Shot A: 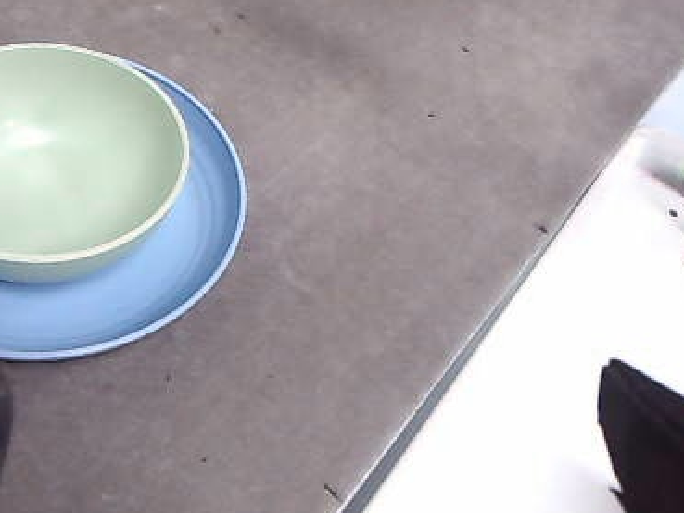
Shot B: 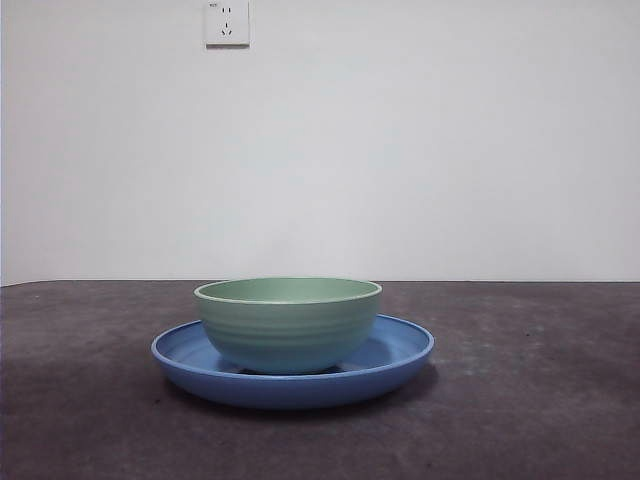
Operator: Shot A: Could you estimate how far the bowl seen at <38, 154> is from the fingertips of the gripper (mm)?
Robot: roughly 374 mm
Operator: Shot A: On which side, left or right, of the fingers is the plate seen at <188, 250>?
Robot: left
